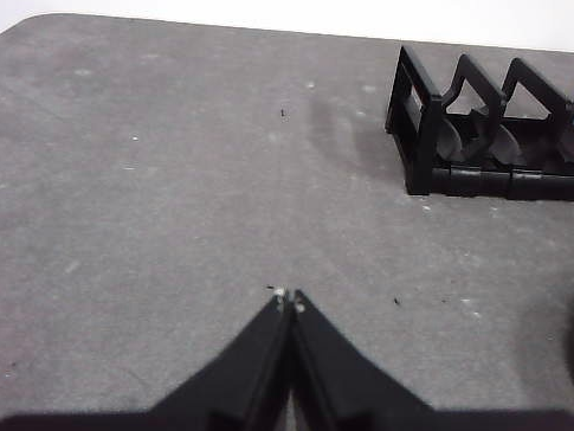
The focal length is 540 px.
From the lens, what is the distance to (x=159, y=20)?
728 millimetres

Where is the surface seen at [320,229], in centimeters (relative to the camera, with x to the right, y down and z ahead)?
(2.2, 0.9, 35.9)

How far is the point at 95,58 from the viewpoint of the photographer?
591mm

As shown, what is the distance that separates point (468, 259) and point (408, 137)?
0.129 meters

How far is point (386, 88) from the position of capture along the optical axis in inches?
23.02

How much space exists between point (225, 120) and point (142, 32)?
0.910 feet

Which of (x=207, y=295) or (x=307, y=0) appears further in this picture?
(x=307, y=0)

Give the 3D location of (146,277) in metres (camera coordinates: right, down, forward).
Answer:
(-0.080, 0.035, 0.308)

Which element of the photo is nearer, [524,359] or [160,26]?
[524,359]

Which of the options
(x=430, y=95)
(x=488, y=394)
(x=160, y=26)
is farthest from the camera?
(x=160, y=26)

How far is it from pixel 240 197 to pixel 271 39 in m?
0.383

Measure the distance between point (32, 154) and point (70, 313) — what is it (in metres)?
0.179

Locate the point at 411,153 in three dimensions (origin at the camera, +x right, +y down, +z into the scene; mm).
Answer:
(97, -48, 417)

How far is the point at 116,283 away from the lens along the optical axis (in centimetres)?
30.2

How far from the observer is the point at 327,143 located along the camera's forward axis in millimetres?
463

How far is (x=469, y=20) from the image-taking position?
732 mm

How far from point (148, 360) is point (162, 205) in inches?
5.17

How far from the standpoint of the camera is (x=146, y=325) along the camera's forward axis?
0.918 feet

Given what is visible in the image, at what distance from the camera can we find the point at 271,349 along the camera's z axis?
99mm

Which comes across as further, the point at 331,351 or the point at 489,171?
the point at 489,171

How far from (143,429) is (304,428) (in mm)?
54

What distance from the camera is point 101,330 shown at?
0.900 feet

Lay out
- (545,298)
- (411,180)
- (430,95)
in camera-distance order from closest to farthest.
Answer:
(545,298), (430,95), (411,180)
